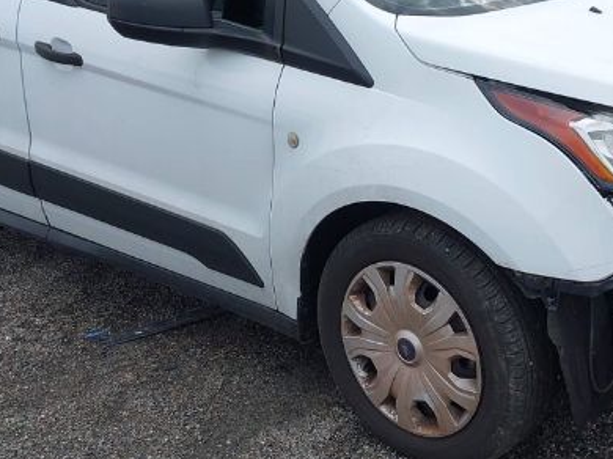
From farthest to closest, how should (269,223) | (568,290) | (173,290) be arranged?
(173,290) → (269,223) → (568,290)

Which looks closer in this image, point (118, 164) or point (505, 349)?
point (505, 349)

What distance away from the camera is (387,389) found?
3.36 metres

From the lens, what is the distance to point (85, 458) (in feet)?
11.6

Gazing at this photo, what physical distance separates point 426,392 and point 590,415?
0.46m

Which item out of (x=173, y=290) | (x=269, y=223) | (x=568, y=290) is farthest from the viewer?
(x=173, y=290)

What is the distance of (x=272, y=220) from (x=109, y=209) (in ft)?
2.54

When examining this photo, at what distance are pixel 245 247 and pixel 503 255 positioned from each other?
962 mm

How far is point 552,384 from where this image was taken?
3101mm

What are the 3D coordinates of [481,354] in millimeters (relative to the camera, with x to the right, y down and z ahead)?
(453, 321, 3054)

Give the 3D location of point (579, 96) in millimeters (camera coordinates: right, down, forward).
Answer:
(668, -324, 2844)

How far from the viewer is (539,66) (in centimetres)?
290

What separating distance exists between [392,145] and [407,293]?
410mm

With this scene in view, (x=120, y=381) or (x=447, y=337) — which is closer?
(x=447, y=337)

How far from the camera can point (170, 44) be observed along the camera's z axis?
3.37 m

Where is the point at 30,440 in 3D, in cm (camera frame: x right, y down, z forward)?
(-84, 64, 367)

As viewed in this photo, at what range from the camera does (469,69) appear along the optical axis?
9.70ft

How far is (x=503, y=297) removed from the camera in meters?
2.97

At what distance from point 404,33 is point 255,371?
4.63ft

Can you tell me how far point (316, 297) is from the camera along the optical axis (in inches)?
139

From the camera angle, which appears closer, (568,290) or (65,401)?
(568,290)

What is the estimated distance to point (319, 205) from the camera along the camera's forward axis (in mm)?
3266

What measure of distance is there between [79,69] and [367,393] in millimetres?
1430
